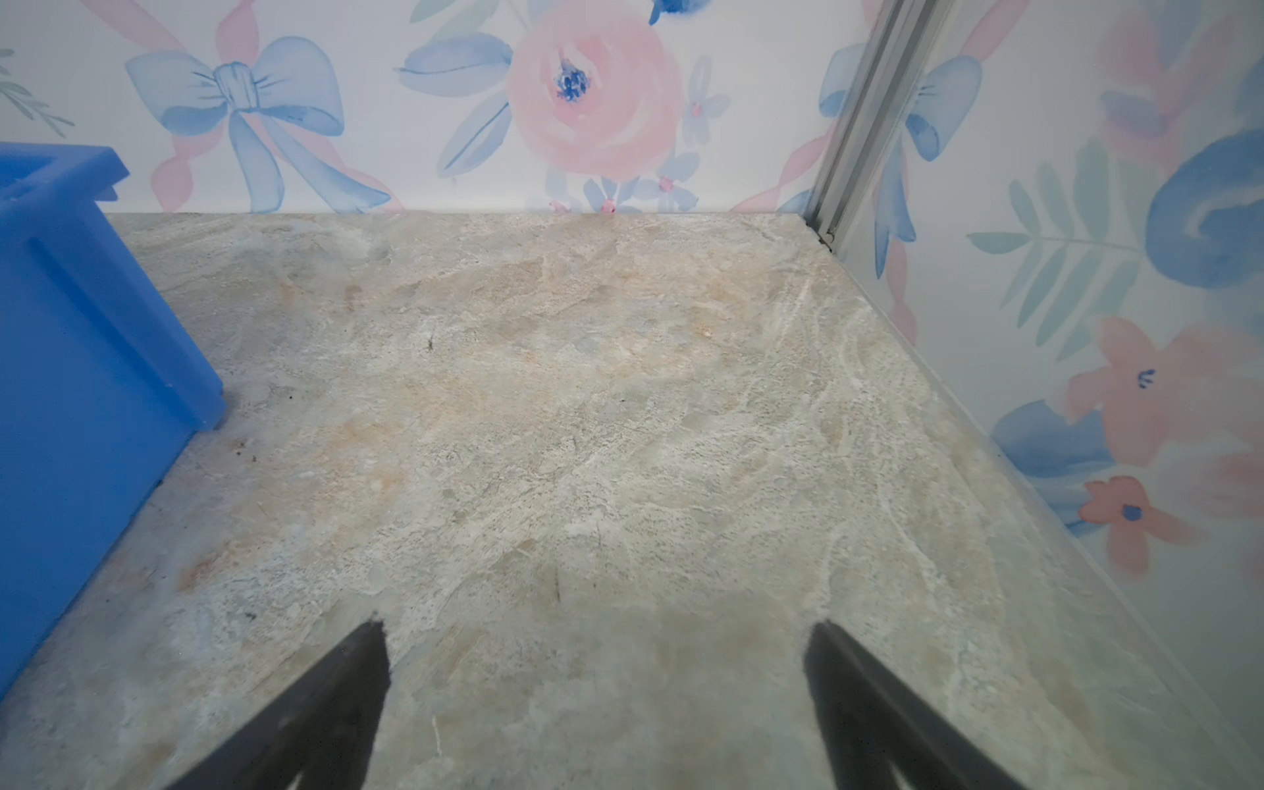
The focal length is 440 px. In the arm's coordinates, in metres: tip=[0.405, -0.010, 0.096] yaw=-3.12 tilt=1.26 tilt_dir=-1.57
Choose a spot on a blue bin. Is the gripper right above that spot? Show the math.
Blue bin: pixel (112, 388)
Where the gripper would land: (599, 734)
Offset right in the image ≈ -0.204 m
Offset up in the image ≈ 0.096 m
Image right, in the arm's axes = (cos(yaw), sin(yaw)) = (cos(-3.12), sin(-3.12)) = (-1.000, -0.022)
Image up, in the arm's axes = (-sin(yaw), cos(yaw)) = (0.022, -1.000)
Move = offset right · image right + offset up · image up = -0.204 · (-1.000, -0.022) + 0.096 · (0.022, -1.000) = (0.206, -0.092) m
Goal = tip + move = (0.405, -0.010) + (0.206, -0.092) = (0.611, -0.102) m
Distance to move = √(0.206² + (-0.092)²) = 0.226 m
Lined up (within 0.02 m)? 0.226 ≥ 0.02, so no
